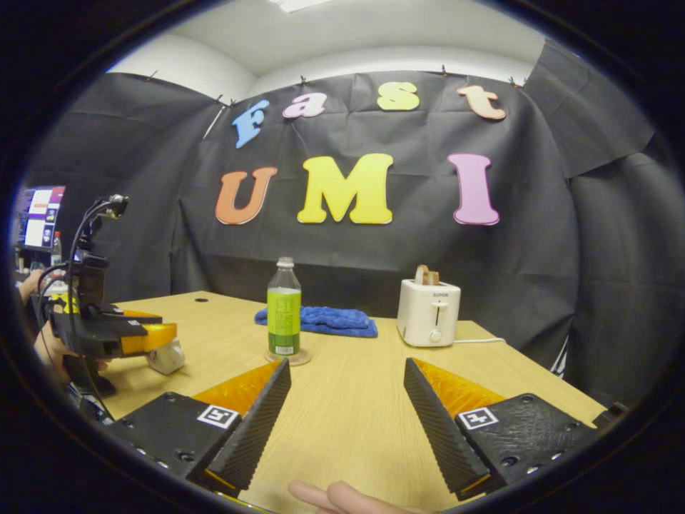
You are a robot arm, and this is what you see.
Operator: Please report the distance between the lens and the point at x=315, y=224.
Robot: 830 mm
Operator: is the point at x=444, y=274 closer than 300 mm to the camera
Robot: no
Operator: For this photo, is the point at x=256, y=373 or the point at x=437, y=165 closer to the camera?
Robot: the point at x=256, y=373
Operator: Estimate how far from the lens the point at x=359, y=92 is.
Robot: 868 mm
Operator: The point at x=313, y=310 further away than the point at x=329, y=101?
Robot: no
Operator: Between the point at x=437, y=165 and the point at x=256, y=373, how far is it?
Robot: 830 mm
